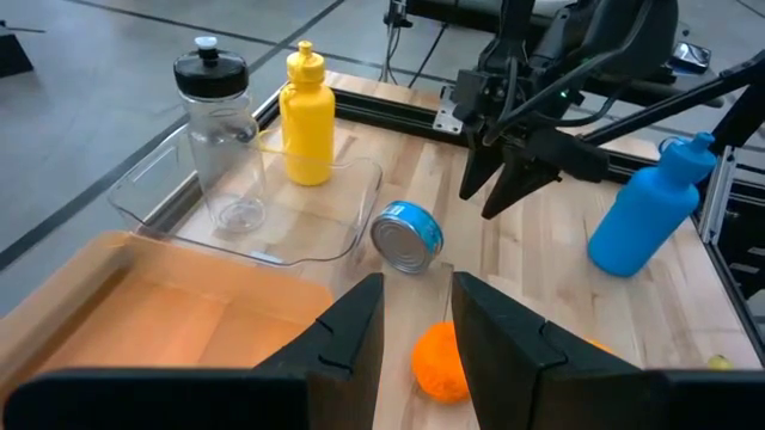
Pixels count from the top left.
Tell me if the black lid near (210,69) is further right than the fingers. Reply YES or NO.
NO

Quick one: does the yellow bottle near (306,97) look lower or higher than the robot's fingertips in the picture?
higher

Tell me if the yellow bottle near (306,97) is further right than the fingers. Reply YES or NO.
NO

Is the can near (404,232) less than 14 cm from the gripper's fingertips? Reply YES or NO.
NO

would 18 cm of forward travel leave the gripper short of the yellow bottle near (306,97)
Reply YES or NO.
YES

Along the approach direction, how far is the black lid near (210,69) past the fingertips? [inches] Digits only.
12

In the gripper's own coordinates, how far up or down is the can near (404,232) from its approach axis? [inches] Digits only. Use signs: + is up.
-4

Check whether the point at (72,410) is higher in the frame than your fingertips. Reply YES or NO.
NO

